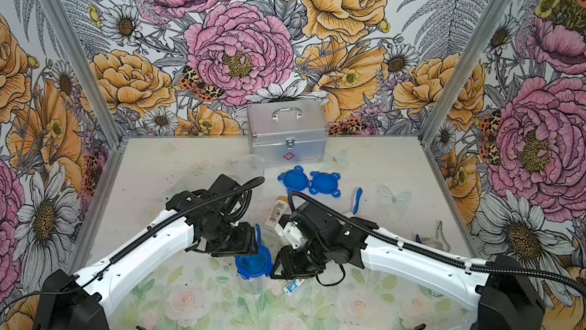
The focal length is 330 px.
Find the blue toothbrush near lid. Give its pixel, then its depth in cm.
(358, 192), 107.4 cm
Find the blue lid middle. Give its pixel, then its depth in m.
(321, 182), 1.101 m
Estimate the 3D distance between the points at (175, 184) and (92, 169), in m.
0.29
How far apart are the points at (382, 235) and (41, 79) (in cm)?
89.8
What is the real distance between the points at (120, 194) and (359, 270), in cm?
78.6
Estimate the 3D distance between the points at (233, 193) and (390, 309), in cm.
53.4
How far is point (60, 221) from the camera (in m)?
0.94
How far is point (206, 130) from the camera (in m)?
1.27
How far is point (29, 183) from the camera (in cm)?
80.7
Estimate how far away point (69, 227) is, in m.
0.98
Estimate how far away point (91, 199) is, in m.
1.11
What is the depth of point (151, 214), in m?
1.02
